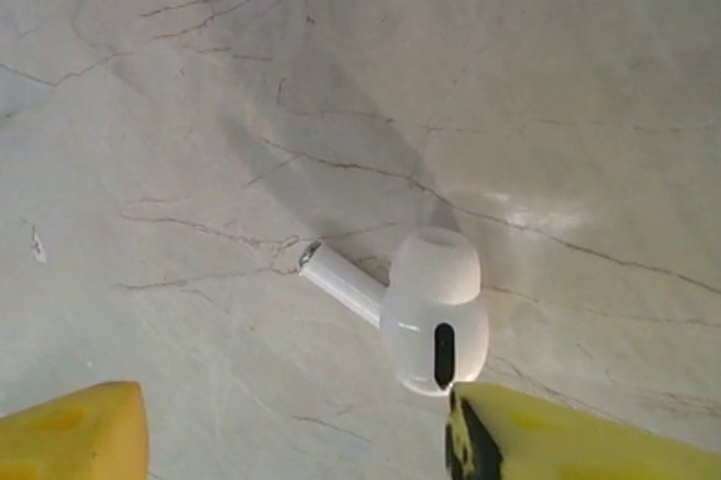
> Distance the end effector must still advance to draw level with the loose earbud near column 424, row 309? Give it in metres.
0.013
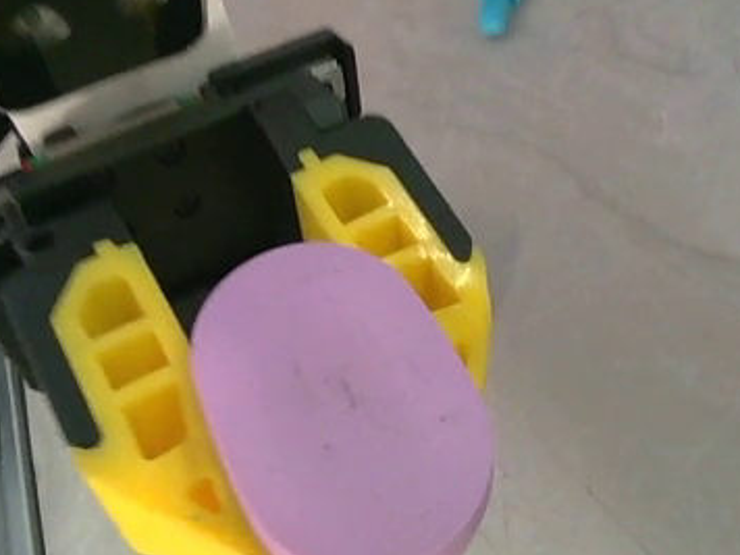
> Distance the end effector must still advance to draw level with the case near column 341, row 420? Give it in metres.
0.030
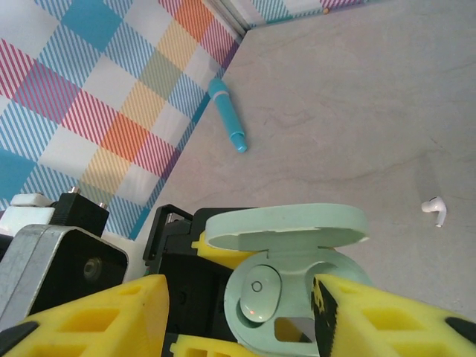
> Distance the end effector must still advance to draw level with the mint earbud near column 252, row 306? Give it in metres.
0.012
